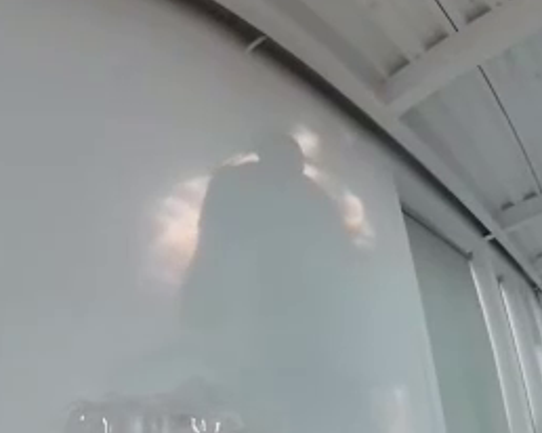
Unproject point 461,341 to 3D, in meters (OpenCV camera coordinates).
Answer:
(1.261, 0.816, 1.752)

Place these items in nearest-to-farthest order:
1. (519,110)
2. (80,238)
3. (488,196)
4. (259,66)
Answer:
(80,238) → (259,66) → (519,110) → (488,196)

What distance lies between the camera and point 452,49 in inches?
55.23

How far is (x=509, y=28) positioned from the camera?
3.853 ft

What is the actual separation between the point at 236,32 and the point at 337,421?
1592 mm

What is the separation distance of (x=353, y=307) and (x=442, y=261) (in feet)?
5.00

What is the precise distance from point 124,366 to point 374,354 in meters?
0.77

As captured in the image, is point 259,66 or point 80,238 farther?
point 259,66

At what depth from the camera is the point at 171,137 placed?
92.1 centimetres

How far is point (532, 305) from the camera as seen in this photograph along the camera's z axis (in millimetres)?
3385

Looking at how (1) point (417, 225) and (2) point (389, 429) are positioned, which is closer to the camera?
(2) point (389, 429)

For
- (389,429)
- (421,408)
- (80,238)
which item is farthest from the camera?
(421,408)

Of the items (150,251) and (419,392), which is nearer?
(150,251)

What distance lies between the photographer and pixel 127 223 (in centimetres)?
72.0

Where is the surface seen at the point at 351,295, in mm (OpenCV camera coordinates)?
(270, 266, 1040)

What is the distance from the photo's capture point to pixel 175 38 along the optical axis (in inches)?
45.40

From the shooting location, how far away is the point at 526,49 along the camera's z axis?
140.4cm

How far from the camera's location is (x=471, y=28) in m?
1.35

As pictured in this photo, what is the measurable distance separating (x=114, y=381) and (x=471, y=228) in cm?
285.4

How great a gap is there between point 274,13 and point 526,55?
1393 millimetres

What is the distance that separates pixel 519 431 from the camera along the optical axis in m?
1.64

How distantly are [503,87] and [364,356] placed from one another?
6.067 feet

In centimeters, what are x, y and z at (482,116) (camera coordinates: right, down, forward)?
(133.8, -74.9, 184.1)
